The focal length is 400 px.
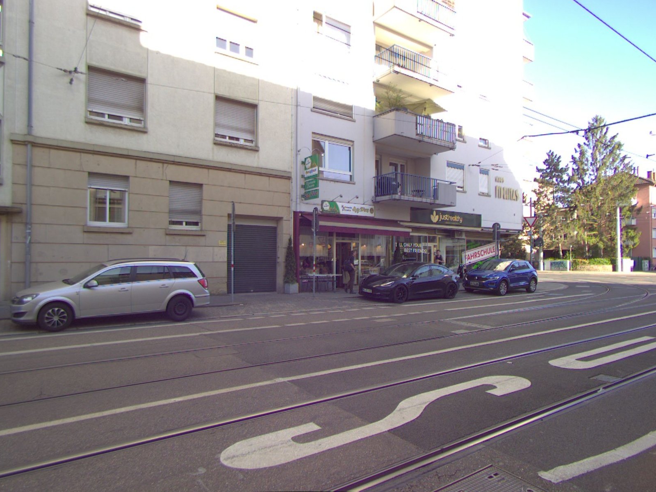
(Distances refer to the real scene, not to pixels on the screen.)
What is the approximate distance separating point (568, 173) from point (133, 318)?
64.4 m

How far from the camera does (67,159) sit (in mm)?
11937

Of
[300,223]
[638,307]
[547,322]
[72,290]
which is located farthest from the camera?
[300,223]

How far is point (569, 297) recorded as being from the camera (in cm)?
1466

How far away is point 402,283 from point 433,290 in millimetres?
1775

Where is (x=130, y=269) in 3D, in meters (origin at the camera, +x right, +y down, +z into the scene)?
(-4.77, 0.53, 9.50)

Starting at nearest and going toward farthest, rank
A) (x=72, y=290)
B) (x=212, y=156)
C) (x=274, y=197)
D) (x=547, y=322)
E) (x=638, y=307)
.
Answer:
(x=72, y=290) → (x=547, y=322) → (x=638, y=307) → (x=212, y=156) → (x=274, y=197)

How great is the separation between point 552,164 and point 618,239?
1288cm

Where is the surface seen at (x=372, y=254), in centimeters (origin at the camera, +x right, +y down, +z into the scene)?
(230, 42, 2113)

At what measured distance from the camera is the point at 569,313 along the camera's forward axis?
10841 millimetres

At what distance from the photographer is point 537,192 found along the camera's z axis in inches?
2350

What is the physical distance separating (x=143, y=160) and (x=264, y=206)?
469cm

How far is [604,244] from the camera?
2257 inches

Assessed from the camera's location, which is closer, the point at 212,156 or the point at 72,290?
the point at 72,290

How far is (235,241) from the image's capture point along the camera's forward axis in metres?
15.5

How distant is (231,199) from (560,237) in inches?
2182

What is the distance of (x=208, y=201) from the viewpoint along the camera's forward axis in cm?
1456

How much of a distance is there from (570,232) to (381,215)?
46390 mm

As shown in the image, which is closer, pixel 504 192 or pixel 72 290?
pixel 72 290

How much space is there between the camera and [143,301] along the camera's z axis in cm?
960

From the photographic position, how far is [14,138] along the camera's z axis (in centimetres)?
1108

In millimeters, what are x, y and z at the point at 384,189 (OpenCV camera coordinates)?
(2796, -2679, 20196)

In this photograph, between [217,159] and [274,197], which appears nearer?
[217,159]
